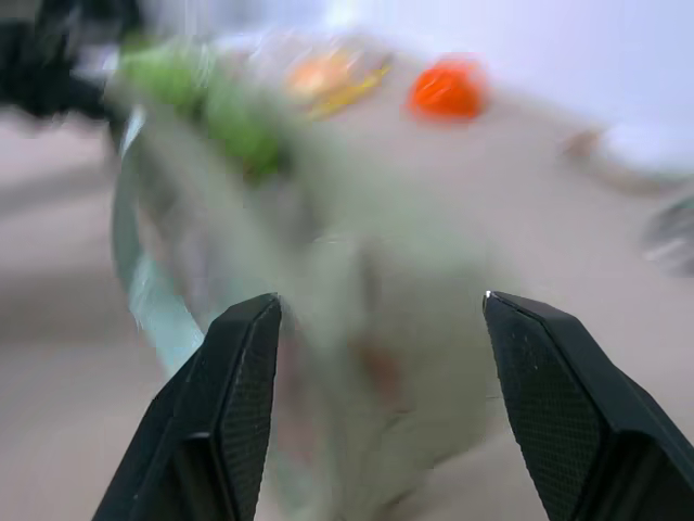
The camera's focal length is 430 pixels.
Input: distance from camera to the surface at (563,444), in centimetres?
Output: about 6.8 centimetres
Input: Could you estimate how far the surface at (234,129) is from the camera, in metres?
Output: about 0.189 metres
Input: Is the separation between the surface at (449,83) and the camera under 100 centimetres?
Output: yes
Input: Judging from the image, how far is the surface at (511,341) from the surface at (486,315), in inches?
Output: about 0.6 inches
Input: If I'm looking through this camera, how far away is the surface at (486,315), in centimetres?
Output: about 10.2 centimetres
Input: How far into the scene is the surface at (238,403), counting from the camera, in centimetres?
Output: about 6.6 centimetres
